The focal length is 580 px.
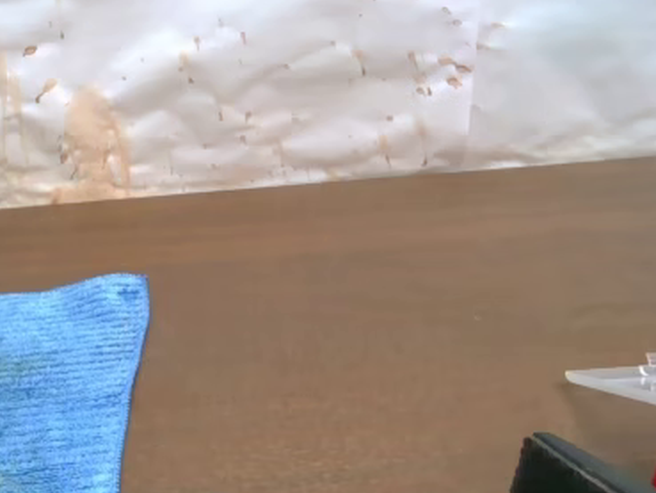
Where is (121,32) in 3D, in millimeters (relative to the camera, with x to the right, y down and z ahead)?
(-196, -204, 527)

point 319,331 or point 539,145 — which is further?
point 539,145

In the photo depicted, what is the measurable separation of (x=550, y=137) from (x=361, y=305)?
34.8 centimetres

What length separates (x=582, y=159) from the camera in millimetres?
684

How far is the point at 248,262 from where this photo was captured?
0.48 m

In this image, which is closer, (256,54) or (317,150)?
(256,54)

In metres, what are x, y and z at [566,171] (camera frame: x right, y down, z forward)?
(0.242, -0.077, 0.653)

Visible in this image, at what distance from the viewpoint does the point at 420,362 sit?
38.2 cm

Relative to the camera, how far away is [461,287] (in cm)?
45.9

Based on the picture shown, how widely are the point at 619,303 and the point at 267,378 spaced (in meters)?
0.26

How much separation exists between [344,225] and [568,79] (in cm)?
28.8

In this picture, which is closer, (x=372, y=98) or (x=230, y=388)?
(x=230, y=388)

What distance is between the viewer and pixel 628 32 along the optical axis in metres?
0.63

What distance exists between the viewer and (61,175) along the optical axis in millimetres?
573

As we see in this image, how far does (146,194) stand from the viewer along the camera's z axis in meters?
0.60

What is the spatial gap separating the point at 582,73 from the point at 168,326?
1.622 feet

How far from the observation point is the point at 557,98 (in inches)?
25.47
